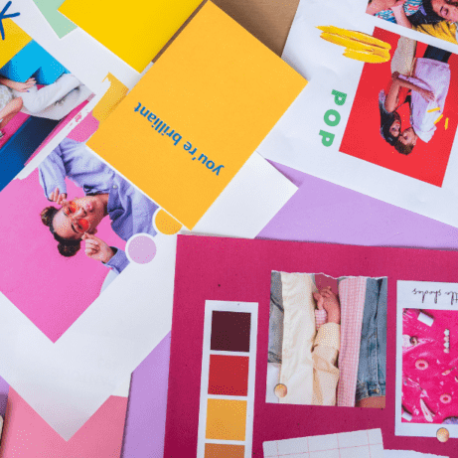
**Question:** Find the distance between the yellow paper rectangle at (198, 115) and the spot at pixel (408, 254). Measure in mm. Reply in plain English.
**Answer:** Close to 247 millimetres.

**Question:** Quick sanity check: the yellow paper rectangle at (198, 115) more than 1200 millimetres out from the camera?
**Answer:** no

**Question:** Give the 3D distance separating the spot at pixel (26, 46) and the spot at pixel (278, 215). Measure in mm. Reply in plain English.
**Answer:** They're about 304 millimetres apart.

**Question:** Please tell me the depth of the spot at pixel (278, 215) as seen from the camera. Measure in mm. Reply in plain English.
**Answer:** That's 667 millimetres.

